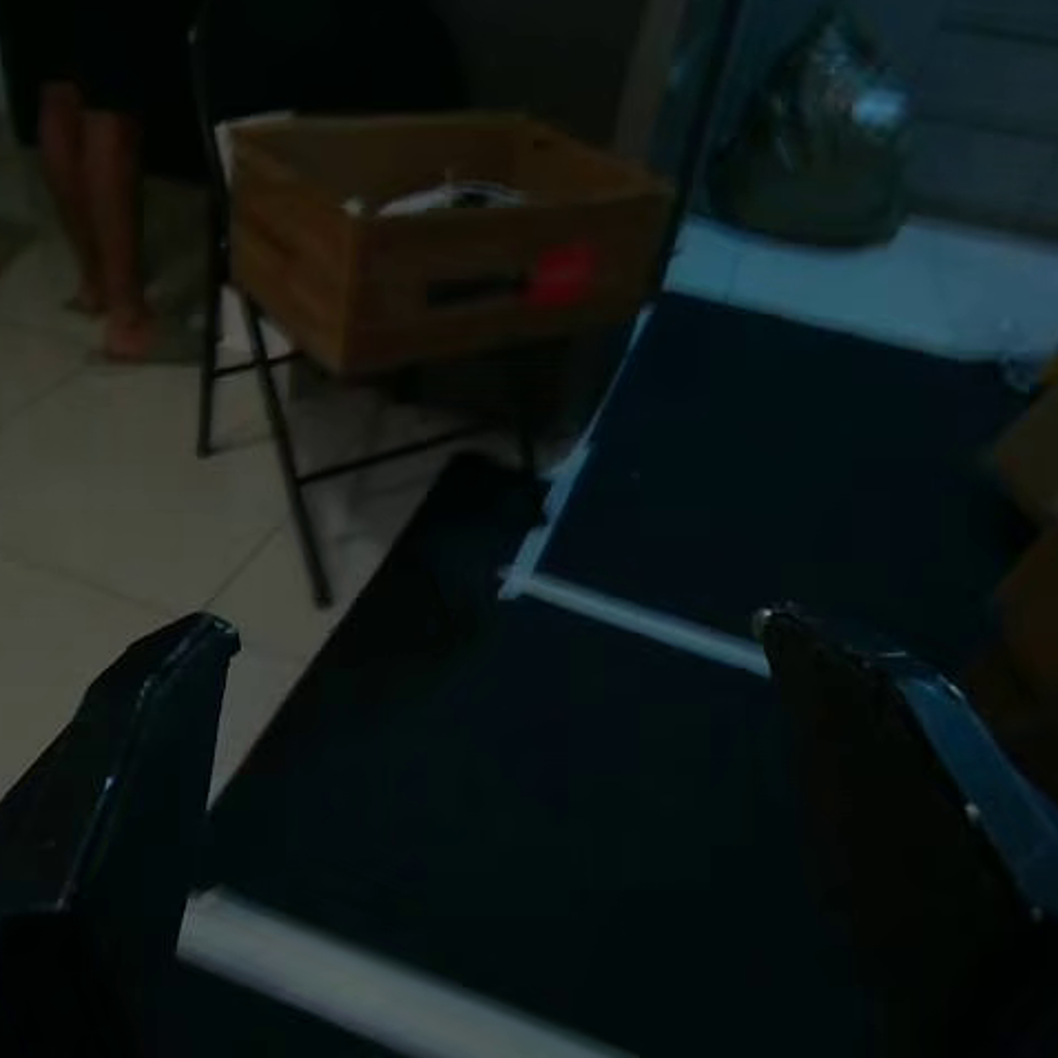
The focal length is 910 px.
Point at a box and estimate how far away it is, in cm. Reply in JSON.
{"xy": [375, 293], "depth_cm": 92.5}
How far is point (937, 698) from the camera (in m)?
0.081
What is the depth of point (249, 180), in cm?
100.9
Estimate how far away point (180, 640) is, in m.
0.097
